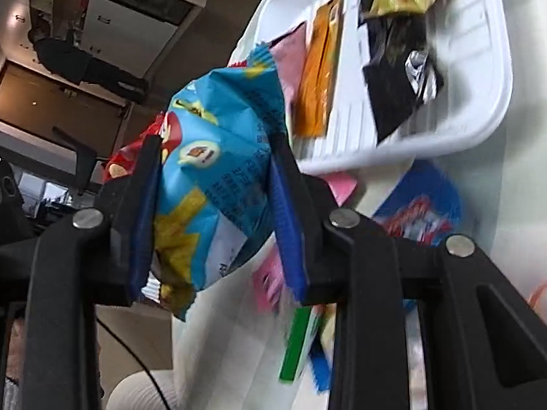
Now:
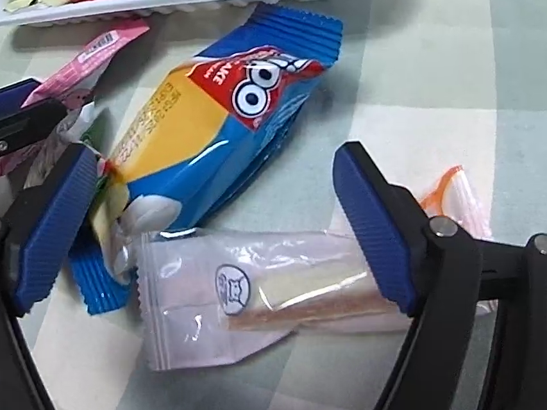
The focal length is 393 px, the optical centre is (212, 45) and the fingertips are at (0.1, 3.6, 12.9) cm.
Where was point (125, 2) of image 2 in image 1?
[322, 166]
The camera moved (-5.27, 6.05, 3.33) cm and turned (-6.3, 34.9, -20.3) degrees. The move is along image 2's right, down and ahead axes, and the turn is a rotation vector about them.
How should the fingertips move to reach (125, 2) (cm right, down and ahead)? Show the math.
Same point in image 1: (322, 166)
Lens distortion: too large to triangulate
Estimated depth ~ 18.3 cm
Right of the camera = (x - centre x) * depth / focal length = (125 - 212) * 18.3 / 393 = -4.1 cm
Down from the camera = (y - centre y) * depth / focal length = (2 - 45) * 18.3 / 393 = -2.0 cm
Offset = (right, down, depth) - fingertips = (-4.1, -2.0, 18.3) - (0.1, 3.6, 12.9) = (-4.2, -5.6, 5.4) cm
Between the fingers? no
